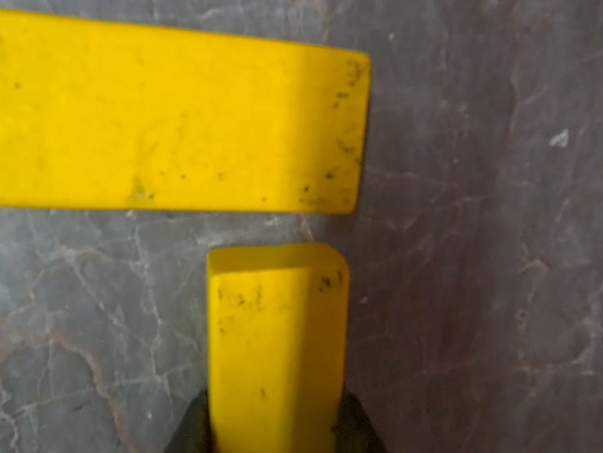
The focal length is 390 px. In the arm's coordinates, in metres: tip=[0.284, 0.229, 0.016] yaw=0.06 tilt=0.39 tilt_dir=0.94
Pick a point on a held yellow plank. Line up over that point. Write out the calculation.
Held yellow plank: pixel (277, 317)
Where the gripper would land: (270, 422)
Gap right in the picture ≈ -0.001 m
Gap up in the picture ≈ 0.029 m
Picture right, in the arm's axes = (cos(yaw), sin(yaw)) = (cos(0.06), sin(0.06)) = (0.998, 0.060)
Picture up, in the arm's axes = (-sin(yaw), cos(yaw)) = (-0.060, 0.998)
Move = gap right * picture right + gap up * picture up = -0.001 * (0.998, 0.060) + 0.029 * (-0.060, 0.998) = (-0.003, 0.029) m
New position = tip + move = (0.284, 0.229) + (-0.003, 0.029) = (0.281, 0.258) m
Length of the move = sqrt((-0.003)^2 + 0.029^2) = 0.029 m
Lined up already (within 0.02 m)? 0.029 >= 0.02, so no
